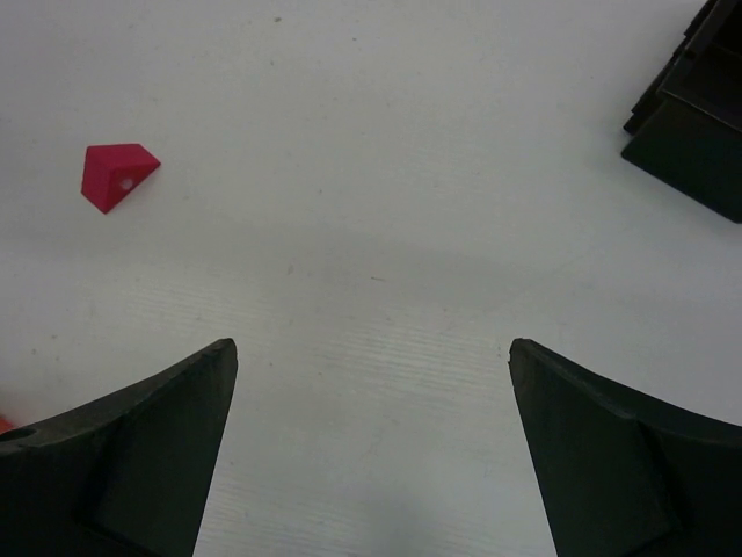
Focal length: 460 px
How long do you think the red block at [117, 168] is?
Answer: Estimated 55 mm.
